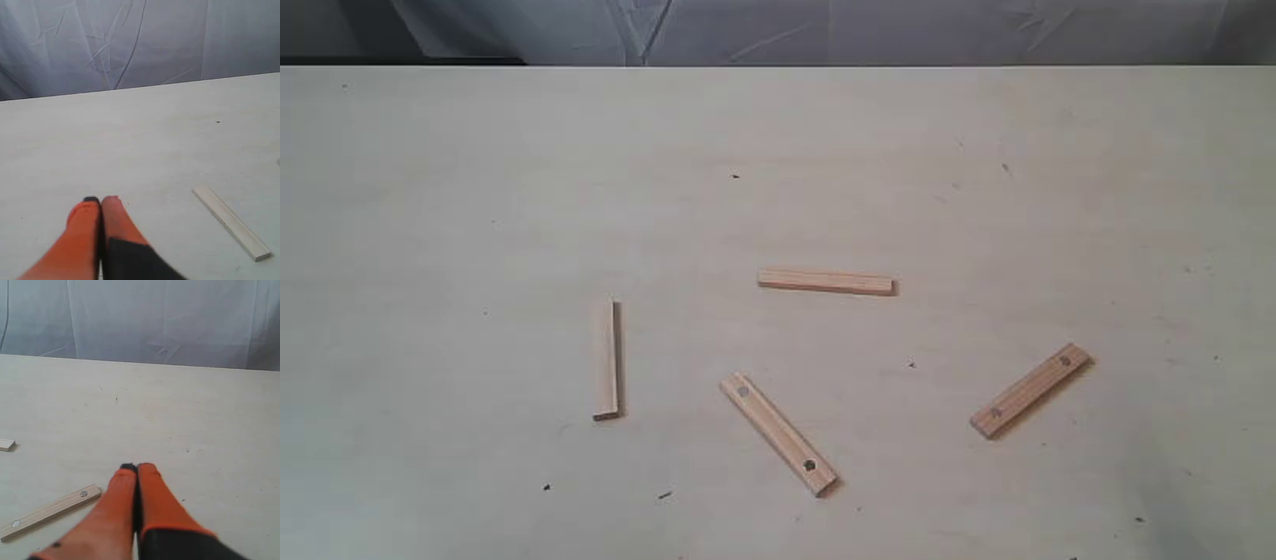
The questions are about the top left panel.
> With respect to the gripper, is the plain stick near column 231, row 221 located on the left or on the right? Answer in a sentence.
In the photo, the plain stick near column 231, row 221 is found to the right of the gripper.
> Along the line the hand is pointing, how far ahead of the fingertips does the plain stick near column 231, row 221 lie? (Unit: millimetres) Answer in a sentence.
The forward distance from the fingertips along the tool axis to the plain stick near column 231, row 221 is 188 mm.
